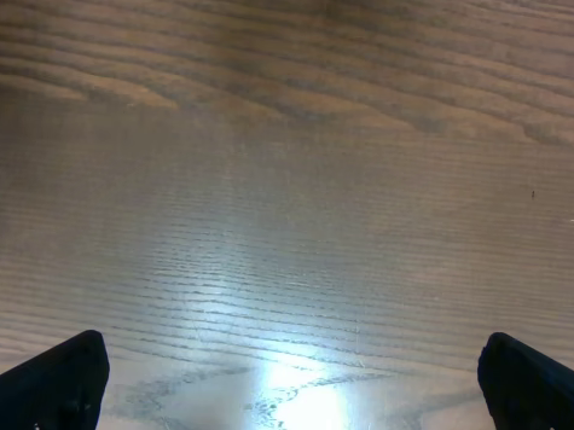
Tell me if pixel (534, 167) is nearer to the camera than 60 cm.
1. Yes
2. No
1.
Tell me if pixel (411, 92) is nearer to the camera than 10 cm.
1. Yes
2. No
2.
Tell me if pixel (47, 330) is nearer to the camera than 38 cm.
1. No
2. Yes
2.
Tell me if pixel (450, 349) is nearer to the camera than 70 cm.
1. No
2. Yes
2.
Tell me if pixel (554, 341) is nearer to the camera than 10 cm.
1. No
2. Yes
1.
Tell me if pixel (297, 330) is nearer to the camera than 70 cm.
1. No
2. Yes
2.
